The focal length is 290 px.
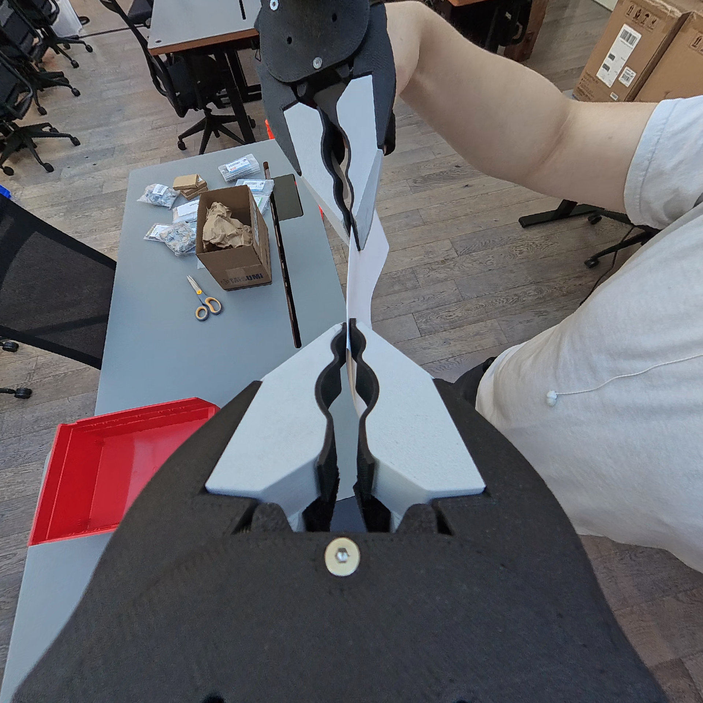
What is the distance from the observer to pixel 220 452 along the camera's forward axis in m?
0.073

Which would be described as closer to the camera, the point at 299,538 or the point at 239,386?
the point at 299,538

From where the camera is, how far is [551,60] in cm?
284.4

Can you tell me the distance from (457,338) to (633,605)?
1279 mm

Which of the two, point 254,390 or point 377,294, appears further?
point 377,294

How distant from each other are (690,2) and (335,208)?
172.0 centimetres

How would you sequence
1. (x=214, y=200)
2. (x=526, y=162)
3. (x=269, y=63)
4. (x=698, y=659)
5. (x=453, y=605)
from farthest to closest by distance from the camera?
(x=698, y=659) → (x=214, y=200) → (x=526, y=162) → (x=269, y=63) → (x=453, y=605)

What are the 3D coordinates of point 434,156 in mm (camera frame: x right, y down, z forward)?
(669, -1569, 2369)

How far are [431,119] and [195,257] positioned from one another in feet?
3.230

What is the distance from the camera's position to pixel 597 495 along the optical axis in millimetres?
359

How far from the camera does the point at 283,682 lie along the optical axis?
38mm

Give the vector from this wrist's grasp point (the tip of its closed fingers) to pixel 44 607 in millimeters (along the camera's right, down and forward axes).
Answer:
(-570, 491, 395)

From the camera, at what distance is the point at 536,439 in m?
0.428

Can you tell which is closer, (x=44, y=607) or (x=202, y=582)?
(x=202, y=582)

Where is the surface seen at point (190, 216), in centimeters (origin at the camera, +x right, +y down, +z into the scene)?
(-60.3, -50.7, 110.5)

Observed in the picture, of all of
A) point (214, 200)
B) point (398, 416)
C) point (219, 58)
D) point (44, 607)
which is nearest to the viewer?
point (398, 416)

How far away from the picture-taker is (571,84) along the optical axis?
2.657 m

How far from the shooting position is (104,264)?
3.746ft

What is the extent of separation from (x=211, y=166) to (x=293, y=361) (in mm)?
1515

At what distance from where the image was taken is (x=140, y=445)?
665mm

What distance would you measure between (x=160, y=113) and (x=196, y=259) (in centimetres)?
311.4

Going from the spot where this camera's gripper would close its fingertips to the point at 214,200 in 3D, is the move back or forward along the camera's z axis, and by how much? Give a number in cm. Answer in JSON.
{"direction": "forward", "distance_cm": 76.0}

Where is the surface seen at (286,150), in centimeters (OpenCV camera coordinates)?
(-4.7, -14.3, 21.0)

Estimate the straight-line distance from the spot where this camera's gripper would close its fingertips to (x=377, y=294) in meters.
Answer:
1.730

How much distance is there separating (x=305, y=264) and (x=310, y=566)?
101.4 centimetres

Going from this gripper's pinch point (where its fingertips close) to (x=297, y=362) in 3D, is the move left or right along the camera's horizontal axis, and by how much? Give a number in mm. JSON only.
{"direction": "left", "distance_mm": 18}

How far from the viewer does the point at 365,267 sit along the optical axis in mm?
229
